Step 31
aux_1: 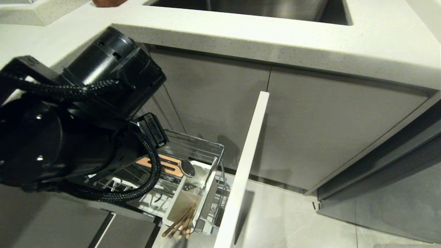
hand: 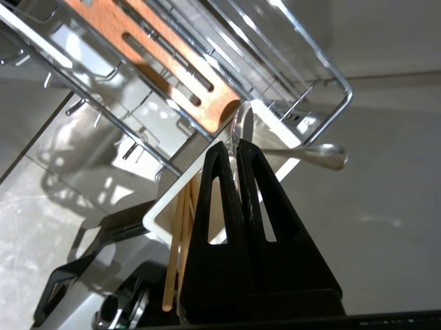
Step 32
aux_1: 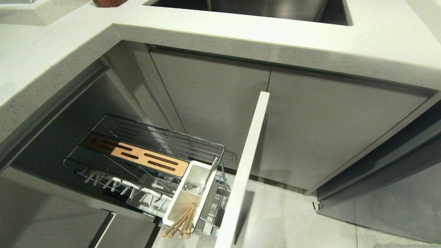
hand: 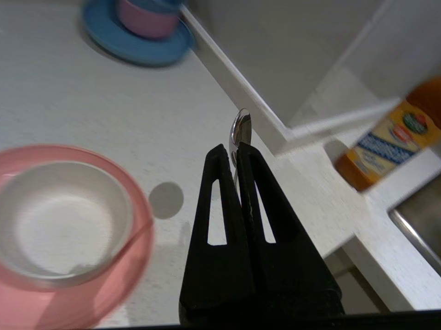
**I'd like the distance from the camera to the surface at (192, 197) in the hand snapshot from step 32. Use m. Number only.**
0.389

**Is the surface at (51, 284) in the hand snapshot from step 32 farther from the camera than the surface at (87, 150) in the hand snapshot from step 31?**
No.

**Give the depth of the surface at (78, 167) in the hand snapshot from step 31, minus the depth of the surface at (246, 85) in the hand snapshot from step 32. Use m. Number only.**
0.300

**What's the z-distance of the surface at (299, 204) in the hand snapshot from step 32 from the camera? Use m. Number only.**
0.451

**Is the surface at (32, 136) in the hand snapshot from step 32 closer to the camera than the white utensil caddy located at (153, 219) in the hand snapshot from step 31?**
No.

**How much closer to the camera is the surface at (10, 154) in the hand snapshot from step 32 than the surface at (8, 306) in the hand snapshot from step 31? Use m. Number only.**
0.587

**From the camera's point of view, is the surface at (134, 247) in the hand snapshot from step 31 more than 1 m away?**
No.

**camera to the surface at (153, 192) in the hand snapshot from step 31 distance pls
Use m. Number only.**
0.904

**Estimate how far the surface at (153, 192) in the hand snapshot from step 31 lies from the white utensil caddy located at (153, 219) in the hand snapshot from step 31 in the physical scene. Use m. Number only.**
0.638

